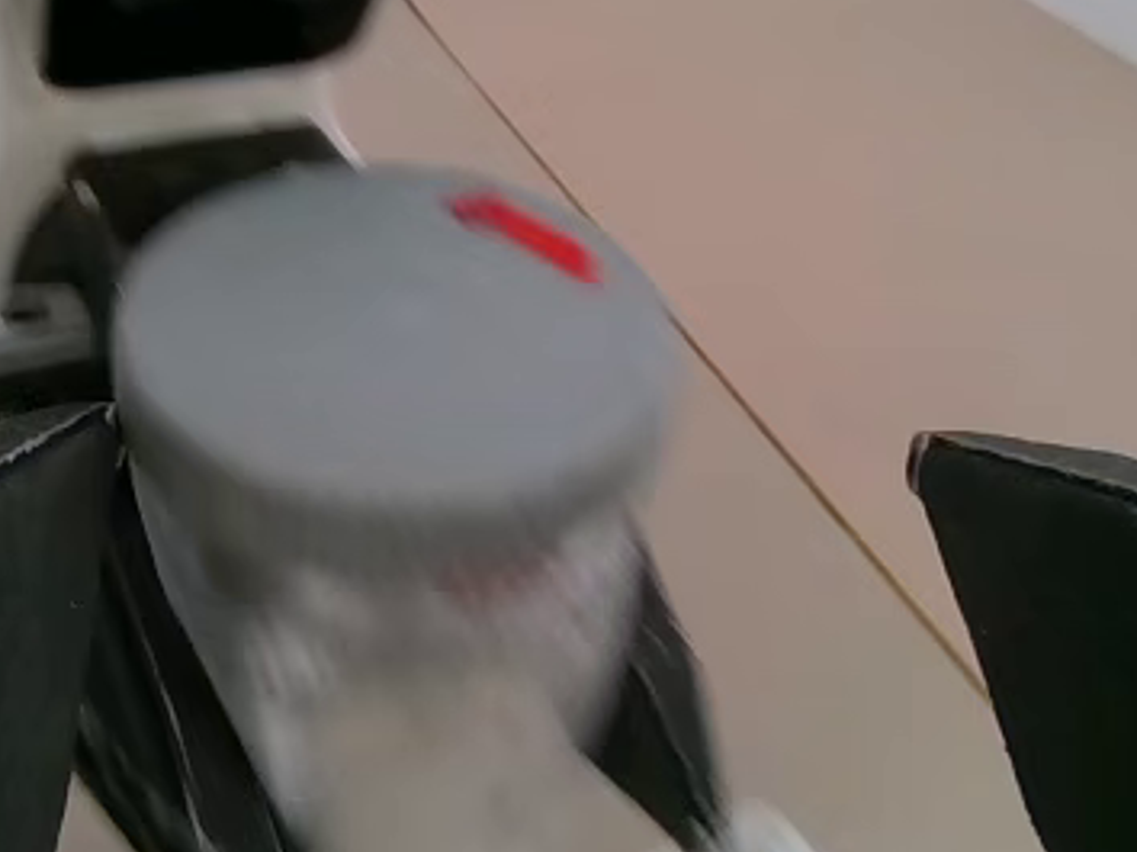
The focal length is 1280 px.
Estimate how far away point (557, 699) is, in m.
0.11
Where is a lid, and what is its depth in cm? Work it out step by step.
Position in the image: (390, 368)
Edges: (113, 357), (675, 382)
Size in the image = √((675 − 113)² + (382 − 357)²) = 563 px
Physical size ≈ 4.6 cm
Distance from the camera = focal length × physical size / size in the image = 1280 × 4.6 / 563 = 10.5 cm
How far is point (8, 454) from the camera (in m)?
0.08
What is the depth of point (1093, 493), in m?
0.08
